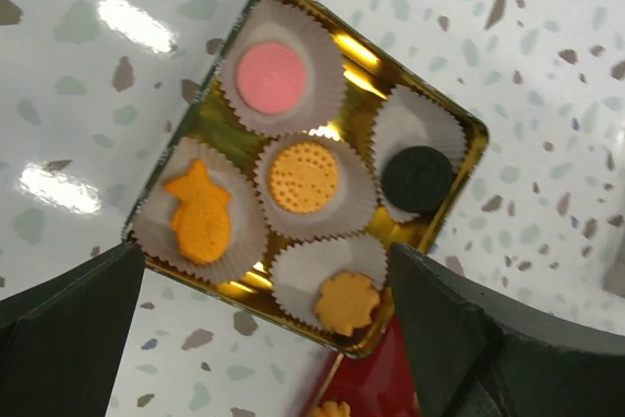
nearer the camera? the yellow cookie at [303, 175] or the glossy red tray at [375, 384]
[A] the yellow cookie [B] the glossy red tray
[A] the yellow cookie
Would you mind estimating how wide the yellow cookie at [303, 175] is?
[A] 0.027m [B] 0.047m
[B] 0.047m
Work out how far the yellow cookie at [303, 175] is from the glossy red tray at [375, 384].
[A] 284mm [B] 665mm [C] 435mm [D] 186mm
[D] 186mm
